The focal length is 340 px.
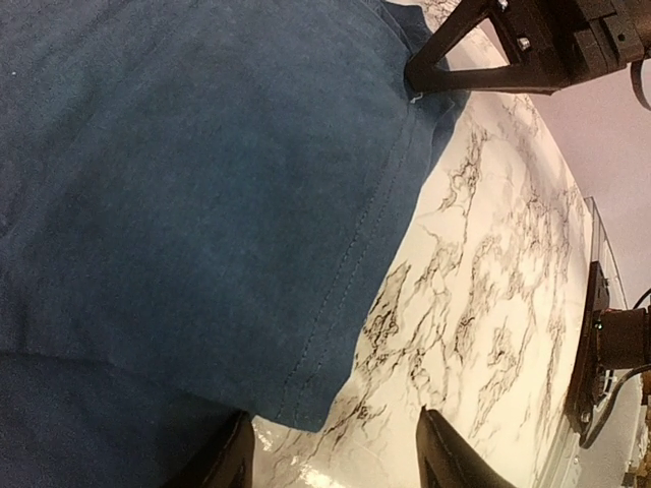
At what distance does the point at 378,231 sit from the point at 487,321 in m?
0.090

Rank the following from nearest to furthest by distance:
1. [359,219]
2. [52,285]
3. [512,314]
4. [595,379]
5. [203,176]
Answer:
[52,285] < [203,176] < [359,219] < [512,314] < [595,379]

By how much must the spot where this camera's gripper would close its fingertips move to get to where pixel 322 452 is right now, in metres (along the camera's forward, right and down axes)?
(0.017, -0.004, 0.020)

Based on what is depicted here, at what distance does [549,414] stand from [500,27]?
0.862ft

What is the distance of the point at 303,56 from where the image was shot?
0.442 ft

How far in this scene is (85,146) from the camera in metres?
0.085

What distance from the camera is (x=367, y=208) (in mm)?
139

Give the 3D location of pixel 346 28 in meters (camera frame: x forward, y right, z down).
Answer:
(0.152, 0.007, -0.115)

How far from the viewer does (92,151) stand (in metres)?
0.086

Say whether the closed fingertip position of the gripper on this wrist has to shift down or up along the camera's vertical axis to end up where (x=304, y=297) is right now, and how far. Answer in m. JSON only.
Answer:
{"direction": "up", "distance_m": 0.037}

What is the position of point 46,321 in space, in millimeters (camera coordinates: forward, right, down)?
(70, -78, 19)

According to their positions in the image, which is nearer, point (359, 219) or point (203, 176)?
point (203, 176)

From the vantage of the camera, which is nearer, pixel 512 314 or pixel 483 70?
pixel 483 70

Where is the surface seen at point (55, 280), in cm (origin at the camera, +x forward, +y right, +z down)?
(7.4, -7.7, 0.8)

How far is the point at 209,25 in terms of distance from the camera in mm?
116

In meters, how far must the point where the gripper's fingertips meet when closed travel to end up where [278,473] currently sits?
0.031

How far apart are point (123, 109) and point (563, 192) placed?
0.371m

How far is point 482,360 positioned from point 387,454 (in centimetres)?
7.8

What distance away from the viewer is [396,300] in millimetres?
142

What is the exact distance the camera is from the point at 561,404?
0.222 meters

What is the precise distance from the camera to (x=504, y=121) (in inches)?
9.71

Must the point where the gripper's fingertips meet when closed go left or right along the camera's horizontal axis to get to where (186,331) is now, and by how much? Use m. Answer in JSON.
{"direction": "left", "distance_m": 0.044}

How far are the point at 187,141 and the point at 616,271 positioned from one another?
59.5 cm

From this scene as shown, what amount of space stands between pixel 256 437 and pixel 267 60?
0.465ft

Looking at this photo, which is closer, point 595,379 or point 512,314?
point 512,314

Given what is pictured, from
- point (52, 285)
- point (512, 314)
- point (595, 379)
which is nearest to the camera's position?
point (52, 285)

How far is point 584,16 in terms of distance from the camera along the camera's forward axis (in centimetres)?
8.6
